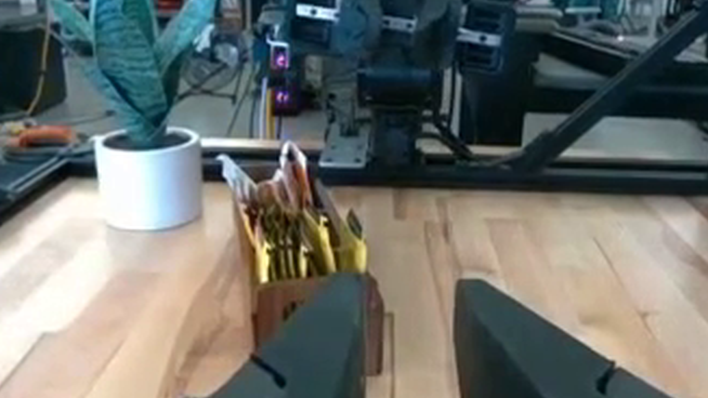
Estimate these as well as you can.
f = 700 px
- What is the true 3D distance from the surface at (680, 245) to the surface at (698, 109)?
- 12.6 inches
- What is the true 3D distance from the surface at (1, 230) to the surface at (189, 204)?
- 5.3 inches
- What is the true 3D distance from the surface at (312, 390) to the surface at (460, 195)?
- 19.9 inches
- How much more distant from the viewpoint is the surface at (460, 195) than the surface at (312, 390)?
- 19.6 inches
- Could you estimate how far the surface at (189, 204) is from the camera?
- 20.9 inches
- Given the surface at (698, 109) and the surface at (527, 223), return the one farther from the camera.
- the surface at (698, 109)
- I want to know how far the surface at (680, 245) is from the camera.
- 19.3 inches
